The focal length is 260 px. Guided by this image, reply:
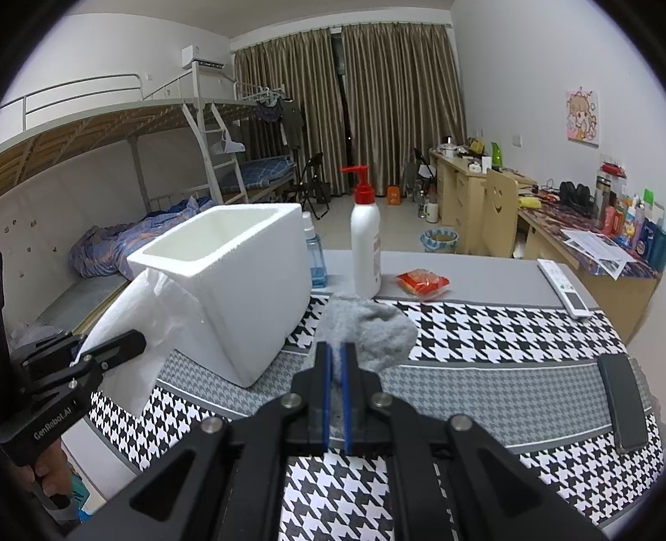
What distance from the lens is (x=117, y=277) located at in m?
1.22

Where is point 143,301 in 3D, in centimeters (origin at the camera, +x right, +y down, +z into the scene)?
(-12.9, 1.9, 14.1)

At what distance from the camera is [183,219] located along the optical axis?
4.798ft

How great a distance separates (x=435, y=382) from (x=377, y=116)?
3.71m

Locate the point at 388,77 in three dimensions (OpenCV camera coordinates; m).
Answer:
(0.763, -2.699, 2.801)

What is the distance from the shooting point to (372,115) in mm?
3141

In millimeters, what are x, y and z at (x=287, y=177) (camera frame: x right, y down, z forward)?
(-638, -1311, 3423)

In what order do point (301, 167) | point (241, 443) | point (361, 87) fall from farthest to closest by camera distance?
point (301, 167), point (361, 87), point (241, 443)

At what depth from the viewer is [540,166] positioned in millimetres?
1252

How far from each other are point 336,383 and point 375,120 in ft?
12.43

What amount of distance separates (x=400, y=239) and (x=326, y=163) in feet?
6.53

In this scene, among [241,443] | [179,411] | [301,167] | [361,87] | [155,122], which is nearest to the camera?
[241,443]

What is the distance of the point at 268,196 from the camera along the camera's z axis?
3209 mm

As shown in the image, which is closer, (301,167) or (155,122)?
(155,122)

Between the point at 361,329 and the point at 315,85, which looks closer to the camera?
the point at 361,329

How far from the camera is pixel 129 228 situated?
1.58 meters

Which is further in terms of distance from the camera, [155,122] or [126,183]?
[126,183]

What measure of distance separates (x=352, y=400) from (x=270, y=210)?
289 millimetres

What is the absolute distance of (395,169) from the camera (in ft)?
11.56

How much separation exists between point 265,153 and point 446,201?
9.310 feet

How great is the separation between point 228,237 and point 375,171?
11.623 feet

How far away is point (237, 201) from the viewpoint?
6.986 feet

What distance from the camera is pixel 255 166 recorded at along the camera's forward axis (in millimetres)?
3356
